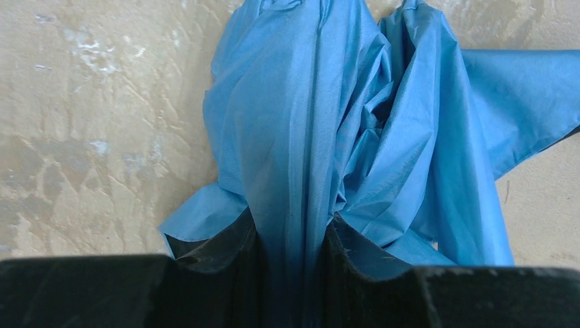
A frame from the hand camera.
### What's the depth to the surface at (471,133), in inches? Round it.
5in

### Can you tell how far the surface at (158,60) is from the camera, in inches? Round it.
5in

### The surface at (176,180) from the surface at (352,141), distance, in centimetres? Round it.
10cm

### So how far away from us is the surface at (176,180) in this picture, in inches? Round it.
6in

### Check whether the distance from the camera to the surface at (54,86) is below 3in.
no

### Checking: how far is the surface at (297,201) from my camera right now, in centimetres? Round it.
9cm

